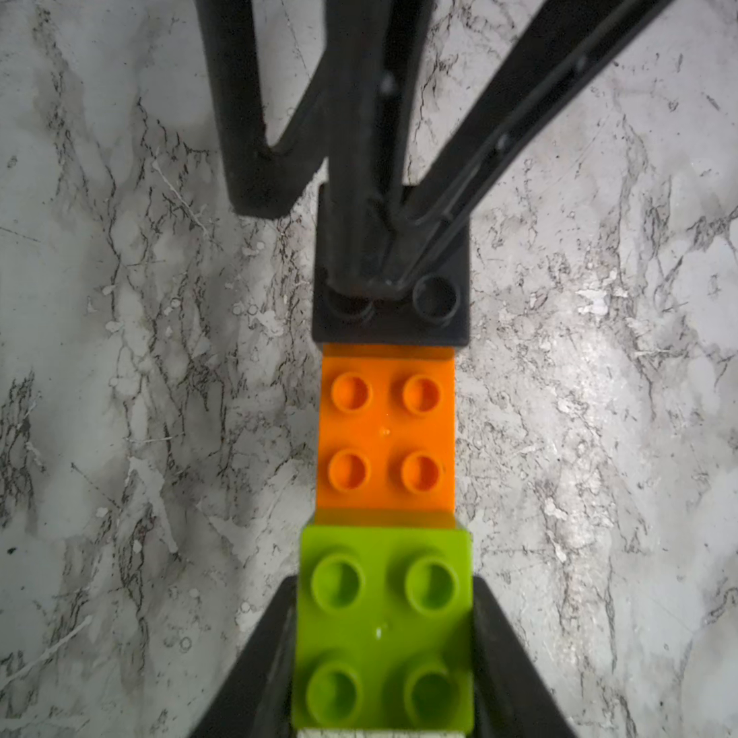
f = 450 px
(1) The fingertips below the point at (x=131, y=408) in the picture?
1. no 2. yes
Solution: 2
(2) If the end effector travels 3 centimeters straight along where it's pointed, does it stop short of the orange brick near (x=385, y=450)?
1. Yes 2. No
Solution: 2
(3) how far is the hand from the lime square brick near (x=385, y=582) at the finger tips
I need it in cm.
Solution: 1.9 centimeters
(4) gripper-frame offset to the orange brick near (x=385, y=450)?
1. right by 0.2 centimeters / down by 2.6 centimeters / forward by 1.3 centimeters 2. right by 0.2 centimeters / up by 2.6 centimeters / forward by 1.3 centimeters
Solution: 2
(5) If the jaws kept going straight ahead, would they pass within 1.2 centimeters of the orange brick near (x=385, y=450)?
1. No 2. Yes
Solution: 1
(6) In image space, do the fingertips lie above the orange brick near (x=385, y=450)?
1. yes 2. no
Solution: 2
